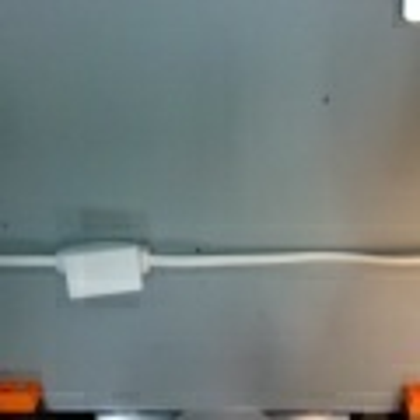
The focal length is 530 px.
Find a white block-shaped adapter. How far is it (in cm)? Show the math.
Pixel: (99, 271)
Edge pixels: (57, 269), (148, 269)
Size in pixels = 148 - 57 = 91 px
Physical size ~ 5.6 cm
Distance = focal length * physical size / size in pixels = 530 * 5.6 / 91 = 32.6 cm
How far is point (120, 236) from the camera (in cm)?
34.2
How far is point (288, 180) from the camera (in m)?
0.331
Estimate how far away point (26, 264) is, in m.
0.341
